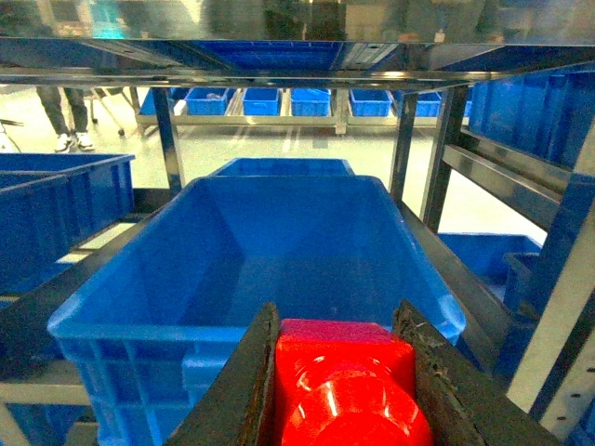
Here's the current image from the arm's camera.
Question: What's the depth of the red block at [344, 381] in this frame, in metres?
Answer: 0.070

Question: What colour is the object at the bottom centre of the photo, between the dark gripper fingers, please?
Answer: The object is red.

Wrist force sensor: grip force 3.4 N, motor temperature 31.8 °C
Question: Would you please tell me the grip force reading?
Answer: It is 3.4 N.

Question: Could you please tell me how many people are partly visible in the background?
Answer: One person is partly visible in the background.

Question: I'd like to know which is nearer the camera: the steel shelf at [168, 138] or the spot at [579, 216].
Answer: spot at [579, 216]

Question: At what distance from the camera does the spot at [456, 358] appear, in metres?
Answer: 0.074

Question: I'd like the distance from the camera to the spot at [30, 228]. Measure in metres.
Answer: 0.697

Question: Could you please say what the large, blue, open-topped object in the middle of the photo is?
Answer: It is an empty storage crate.

